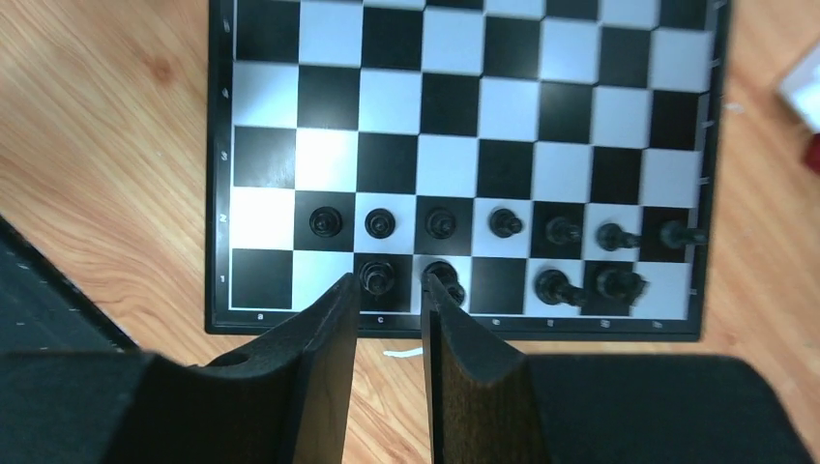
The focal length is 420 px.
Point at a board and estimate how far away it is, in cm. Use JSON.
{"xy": [531, 106], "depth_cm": 22.0}
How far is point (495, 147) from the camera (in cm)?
22.0
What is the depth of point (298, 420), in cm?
6.6
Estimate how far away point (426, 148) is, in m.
0.217
